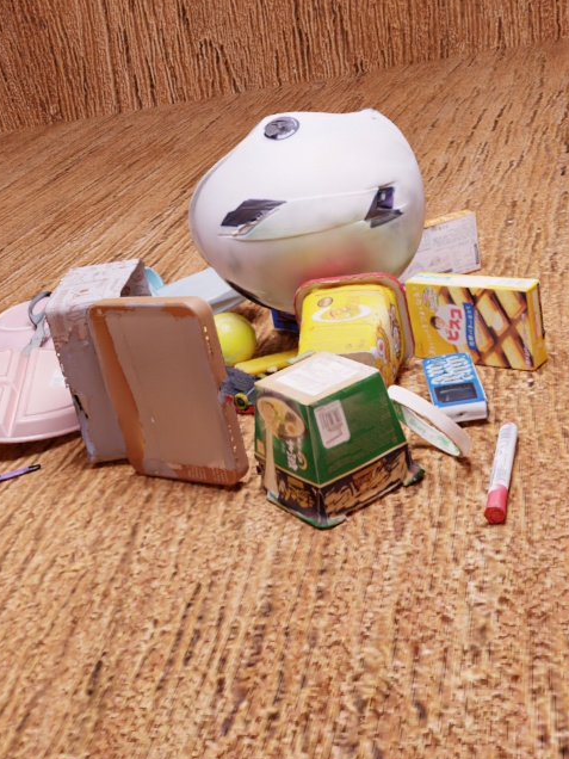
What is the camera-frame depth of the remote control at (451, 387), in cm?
105.1
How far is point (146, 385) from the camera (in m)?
0.976
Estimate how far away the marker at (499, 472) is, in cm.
90.4
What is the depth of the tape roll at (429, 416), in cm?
93.9
